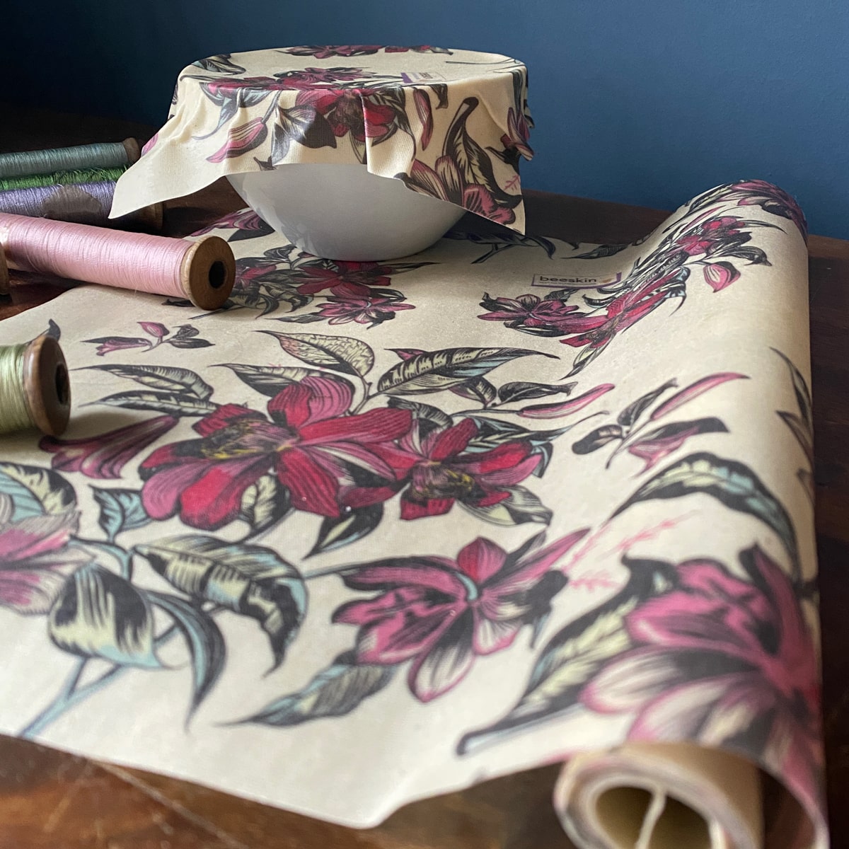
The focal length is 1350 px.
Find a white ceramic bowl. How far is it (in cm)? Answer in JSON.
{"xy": [344, 211], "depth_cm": 55.1}
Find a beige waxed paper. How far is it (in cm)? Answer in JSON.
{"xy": [347, 122], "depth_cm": 51.2}
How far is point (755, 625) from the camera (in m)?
0.31
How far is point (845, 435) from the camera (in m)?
0.45
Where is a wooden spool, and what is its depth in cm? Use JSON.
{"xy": [47, 385], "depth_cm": 41.7}
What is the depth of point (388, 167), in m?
0.52
